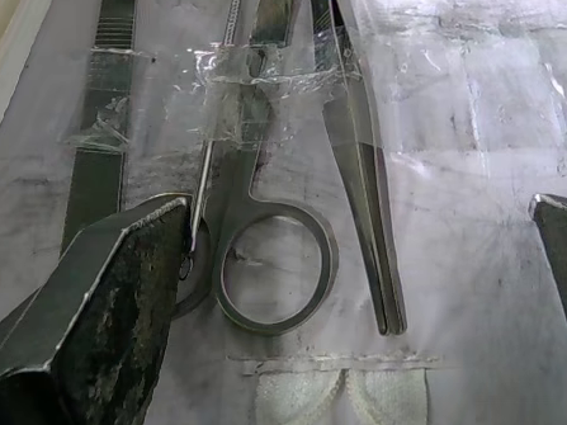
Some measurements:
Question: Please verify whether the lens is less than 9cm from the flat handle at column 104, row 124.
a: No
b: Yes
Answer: a

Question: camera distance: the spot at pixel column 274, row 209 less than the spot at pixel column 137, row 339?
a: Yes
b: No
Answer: b

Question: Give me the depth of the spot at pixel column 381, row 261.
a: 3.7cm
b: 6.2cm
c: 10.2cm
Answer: c

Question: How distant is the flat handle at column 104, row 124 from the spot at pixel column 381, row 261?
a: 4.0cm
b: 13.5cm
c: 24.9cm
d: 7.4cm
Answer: d

